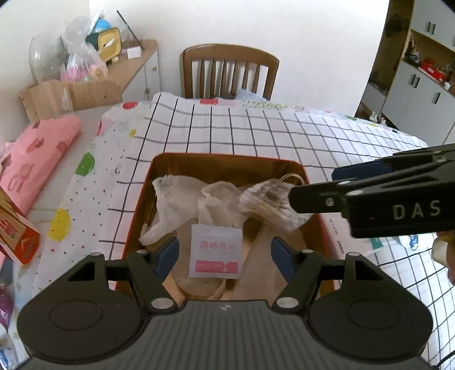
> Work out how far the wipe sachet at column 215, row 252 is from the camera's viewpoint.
19.0 cm or so.
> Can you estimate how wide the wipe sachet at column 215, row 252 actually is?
Roughly 4.9 cm.
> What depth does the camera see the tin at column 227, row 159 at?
It's about 25.2 cm away.
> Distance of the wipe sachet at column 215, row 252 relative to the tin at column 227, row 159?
11.2 cm
